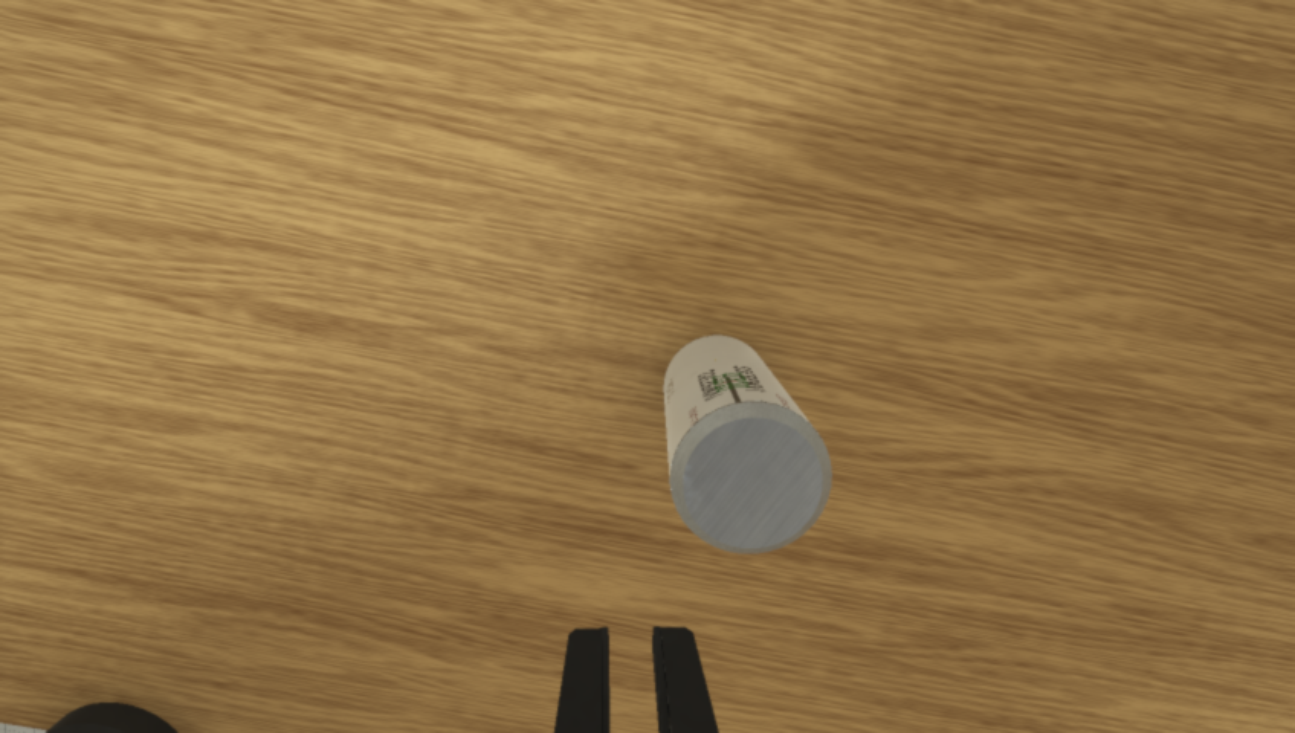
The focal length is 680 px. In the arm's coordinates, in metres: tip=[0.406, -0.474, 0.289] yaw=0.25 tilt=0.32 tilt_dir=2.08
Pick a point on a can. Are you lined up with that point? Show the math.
Can: pixel (739, 449)
Going straight down, the gripper lands at: (643, 379)
Offset right in the picture ≈ 0.032 m
Offset up in the picture ≈ 0.011 m (measured in the arm's xy plane; from this camera angle, the point appears below the landing spot)
Picture right, in the arm's axes = (cos(yaw), sin(yaw)) = (cos(0.25), sin(0.25)) = (0.969, 0.247)
Picture up, in the arm's axes = (-sin(yaw), cos(yaw)) = (-0.247, 0.969)
Move = offset right × picture right + offset up × picture up = 0.032 × (0.969, 0.247) + 0.011 × (-0.247, 0.969) = (0.028, 0.019) m
New position = tip + move = (0.406, -0.474) + (0.028, 0.019) = (0.434, -0.455) m
Length of the move = √(0.028² + 0.019²) = 0.034 m
Lined up (within 0.02 m)? 0.034 ≥ 0.02, so no
